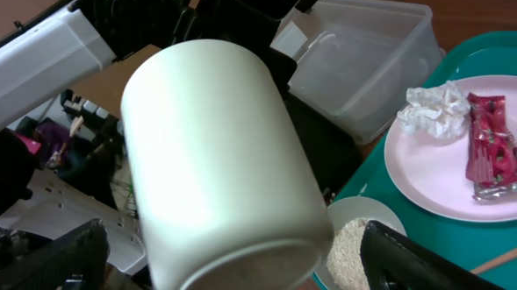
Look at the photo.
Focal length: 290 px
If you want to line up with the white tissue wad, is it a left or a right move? Right
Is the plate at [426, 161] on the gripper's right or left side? Right
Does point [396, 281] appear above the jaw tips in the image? No
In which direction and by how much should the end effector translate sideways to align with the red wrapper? Right by 267 mm
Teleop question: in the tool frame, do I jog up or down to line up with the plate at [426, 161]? Down
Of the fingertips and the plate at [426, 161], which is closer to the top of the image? The plate at [426, 161]
